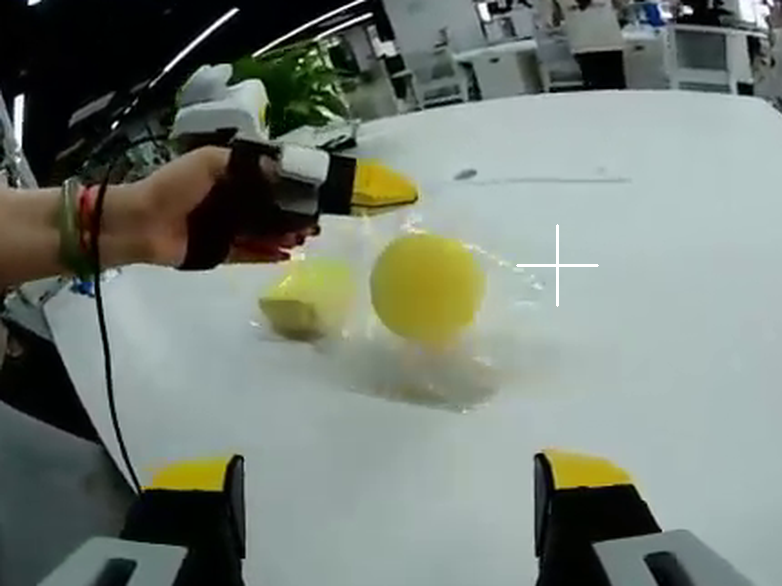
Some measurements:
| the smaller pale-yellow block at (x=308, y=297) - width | 104 millimeters. |
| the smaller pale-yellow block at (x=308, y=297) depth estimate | 368 millimeters. |
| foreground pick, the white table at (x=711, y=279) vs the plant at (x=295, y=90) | The white table. |
